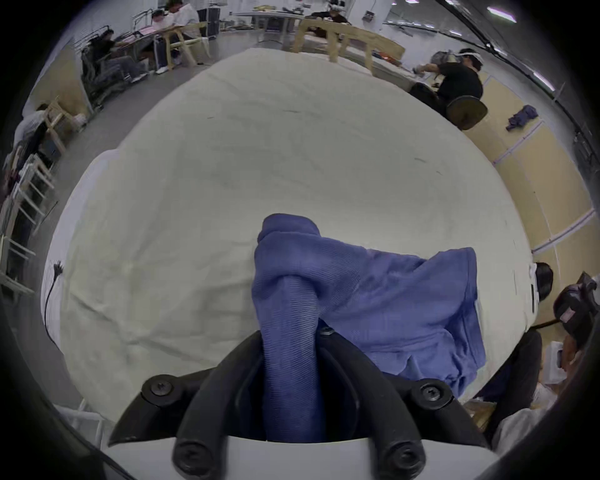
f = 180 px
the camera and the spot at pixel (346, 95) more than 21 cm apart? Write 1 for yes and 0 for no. 1
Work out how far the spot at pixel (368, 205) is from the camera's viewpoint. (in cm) Somewhere near 20.7 cm.
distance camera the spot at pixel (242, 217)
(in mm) 165 mm from the camera.
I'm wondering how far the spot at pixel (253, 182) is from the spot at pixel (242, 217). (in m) About 0.046 m apart.
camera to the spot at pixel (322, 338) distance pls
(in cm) 7.8 cm or so.
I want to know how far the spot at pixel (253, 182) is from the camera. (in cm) That's 18.3 cm.
